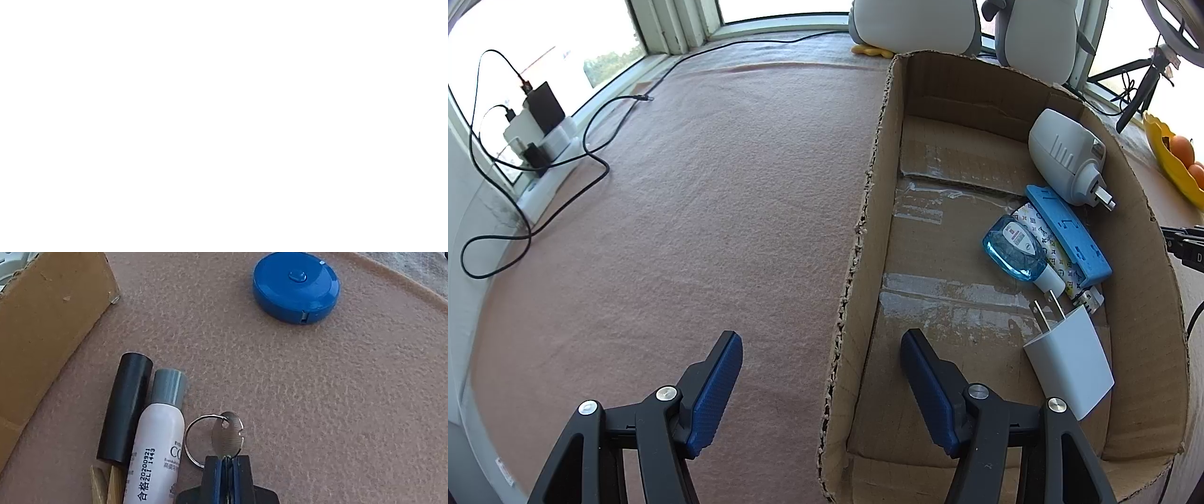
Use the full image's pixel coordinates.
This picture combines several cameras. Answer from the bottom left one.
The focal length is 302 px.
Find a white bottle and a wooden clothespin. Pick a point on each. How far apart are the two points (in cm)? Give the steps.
White bottle: at (155, 463), depth ≈ 11.1 cm
Wooden clothespin: at (110, 502), depth ≈ 11.2 cm
Offset across the image ≈ 2.8 cm
Depth offset = 11.2 - 11.1 = 0.1 cm
Total distance = √(offset across the image² + depth offset²) = √(2.8² + 0.1²) = 2.8 cm
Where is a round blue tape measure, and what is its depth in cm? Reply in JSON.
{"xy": [296, 288], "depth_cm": 15.3}
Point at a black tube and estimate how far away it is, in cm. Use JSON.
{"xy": [126, 414], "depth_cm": 12.5}
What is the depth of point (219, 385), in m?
0.144
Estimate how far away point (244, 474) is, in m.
0.104
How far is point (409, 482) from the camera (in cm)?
12.1
